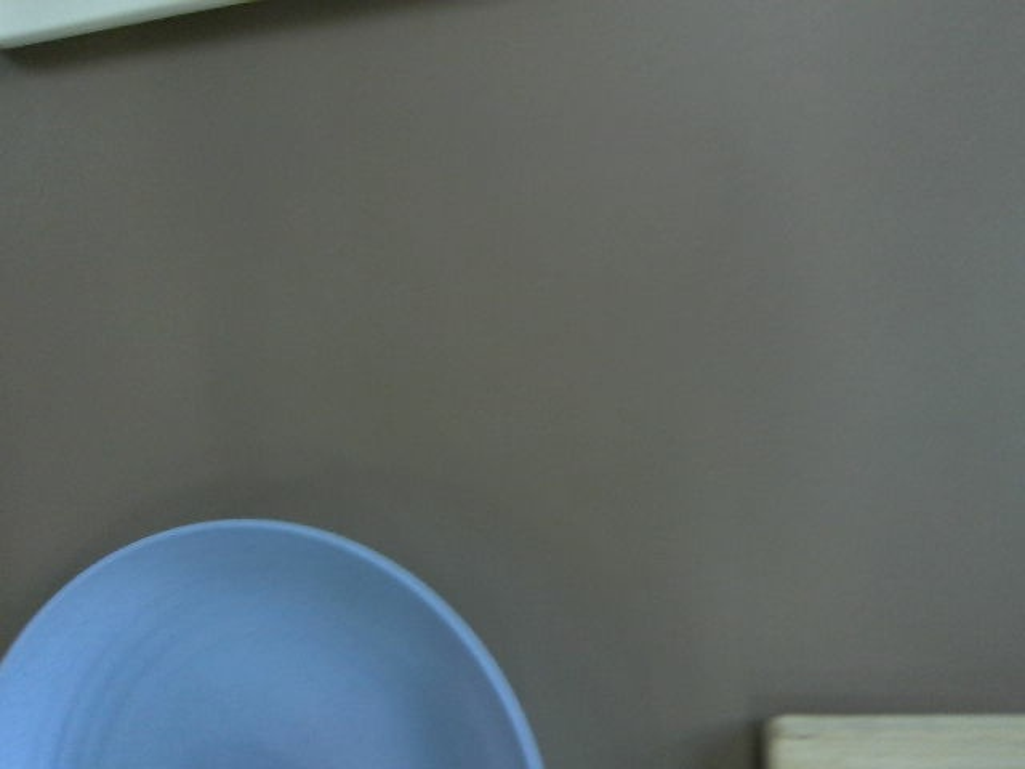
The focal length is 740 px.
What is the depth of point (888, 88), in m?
0.259
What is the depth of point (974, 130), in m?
0.254
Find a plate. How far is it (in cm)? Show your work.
Location: (221, 644)
Edge pixels: (13, 644), (481, 644)
Span in the image = 481 - 13 = 468 px
Physical span ≈ 16.8 cm
Depth = focal length * physical span / span in the image = 740 * 16.8 / 468 = 26.6 cm
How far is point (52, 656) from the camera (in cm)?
26.8
